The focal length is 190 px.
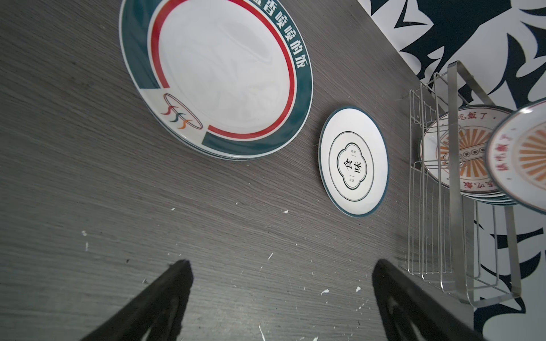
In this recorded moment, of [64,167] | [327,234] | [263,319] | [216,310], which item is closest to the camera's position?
[64,167]

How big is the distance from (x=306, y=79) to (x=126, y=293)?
0.29 metres

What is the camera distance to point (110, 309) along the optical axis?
0.17 m

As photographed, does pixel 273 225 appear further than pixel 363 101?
No

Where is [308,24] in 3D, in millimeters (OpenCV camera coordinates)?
(48, -224, 330)

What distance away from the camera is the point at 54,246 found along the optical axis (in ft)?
0.52

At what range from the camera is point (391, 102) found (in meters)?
0.44

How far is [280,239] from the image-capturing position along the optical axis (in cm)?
26.2

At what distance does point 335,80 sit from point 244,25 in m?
0.19

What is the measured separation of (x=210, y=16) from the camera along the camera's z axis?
0.21 metres

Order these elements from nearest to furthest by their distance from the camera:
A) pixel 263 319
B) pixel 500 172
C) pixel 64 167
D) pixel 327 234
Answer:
pixel 64 167 → pixel 263 319 → pixel 327 234 → pixel 500 172

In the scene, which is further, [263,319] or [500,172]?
[500,172]

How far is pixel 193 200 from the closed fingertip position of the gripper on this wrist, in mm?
153

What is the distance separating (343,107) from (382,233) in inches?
9.60

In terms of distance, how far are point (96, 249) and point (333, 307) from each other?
1.011 ft

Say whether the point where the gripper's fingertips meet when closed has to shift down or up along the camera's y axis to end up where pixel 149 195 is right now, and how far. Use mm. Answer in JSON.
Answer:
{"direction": "up", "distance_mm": 20}

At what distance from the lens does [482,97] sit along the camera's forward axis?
1.455 ft

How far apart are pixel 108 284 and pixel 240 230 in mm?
126

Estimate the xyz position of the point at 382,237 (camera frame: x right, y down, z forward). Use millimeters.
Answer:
(200, 136, 374)

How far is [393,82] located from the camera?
45.2 centimetres

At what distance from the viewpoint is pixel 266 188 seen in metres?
0.26

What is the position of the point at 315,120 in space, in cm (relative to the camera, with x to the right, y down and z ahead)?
(5.9, -6.6, 32.0)

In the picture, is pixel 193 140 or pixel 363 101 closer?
pixel 193 140

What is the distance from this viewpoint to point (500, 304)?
555 mm

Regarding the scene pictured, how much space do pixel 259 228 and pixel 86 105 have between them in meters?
0.21

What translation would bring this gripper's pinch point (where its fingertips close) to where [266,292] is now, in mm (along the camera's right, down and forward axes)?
(-17, 104, 150)

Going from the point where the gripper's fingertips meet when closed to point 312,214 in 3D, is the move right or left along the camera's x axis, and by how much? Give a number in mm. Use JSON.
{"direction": "right", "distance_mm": 51}
